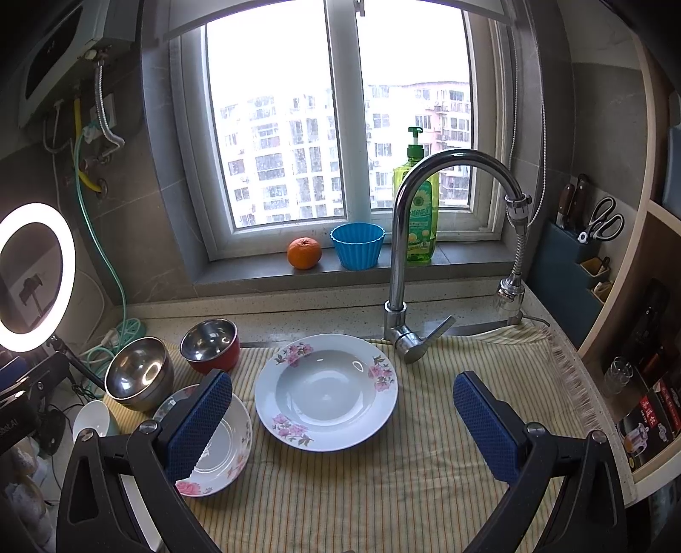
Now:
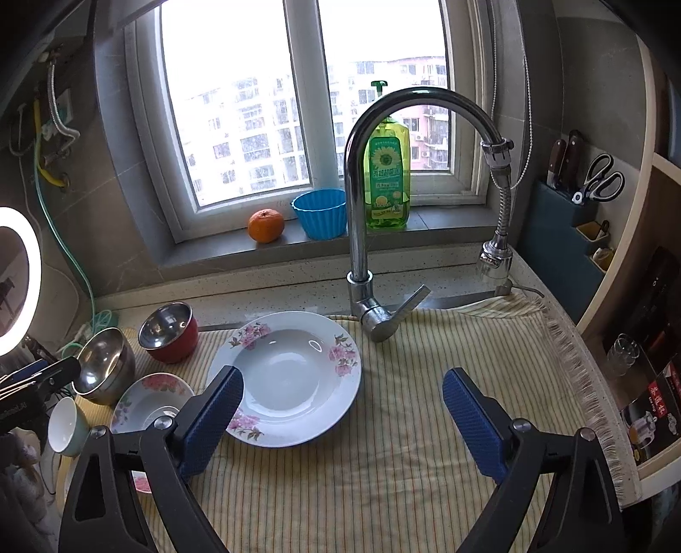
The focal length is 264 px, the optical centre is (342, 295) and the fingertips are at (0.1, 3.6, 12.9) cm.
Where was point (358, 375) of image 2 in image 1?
[395, 391]
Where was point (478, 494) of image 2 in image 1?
[494, 491]
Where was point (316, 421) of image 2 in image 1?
[359, 429]
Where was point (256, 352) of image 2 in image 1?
[299, 369]
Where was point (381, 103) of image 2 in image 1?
[428, 163]
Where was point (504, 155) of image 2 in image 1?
[523, 209]
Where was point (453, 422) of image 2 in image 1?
[468, 430]
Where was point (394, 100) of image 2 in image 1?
[437, 161]
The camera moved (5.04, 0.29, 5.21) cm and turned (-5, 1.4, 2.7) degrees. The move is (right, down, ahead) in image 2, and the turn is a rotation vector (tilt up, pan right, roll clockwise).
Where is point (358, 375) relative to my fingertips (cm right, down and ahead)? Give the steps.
Same point in image 1: (395, 391)
Lens distortion: too large to triangulate
Depth ~ 29.6 cm
Right of the camera ~ 1.9 cm
Down from the camera ~ 9.3 cm
From the fingertips = (right, down, depth) - fingertips = (1.9, 9.3, 29.6) - (0.1, 3.6, 12.9) = (1.8, 5.7, 16.7) cm
Between the fingers? no
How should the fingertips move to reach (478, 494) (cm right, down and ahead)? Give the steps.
Same point in image 1: (494, 491)
Lens distortion: too large to triangulate
Depth ~ 19.3 cm
Right of the camera ~ 14.7 cm
Down from the camera ~ 21.5 cm
From the fingertips = (right, down, depth) - fingertips = (14.7, 21.5, 19.3) - (0.1, 3.6, 12.9) = (14.6, 17.9, 6.4) cm
Between the fingers? no
